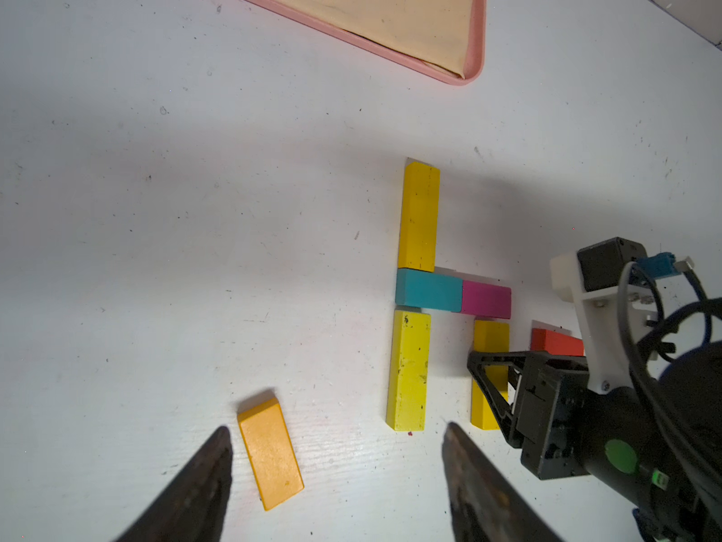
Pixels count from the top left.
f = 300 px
How far from the camera would you say pixel (585, 61) is?
=> about 41 cm
Report the depth value at pixel (180, 69).
=> about 21 cm
Estimate the distance from the camera to pixel (46, 427).
=> about 16 cm
Checking: how far is pixel (48, 221) from my camera right now?
=> about 17 cm
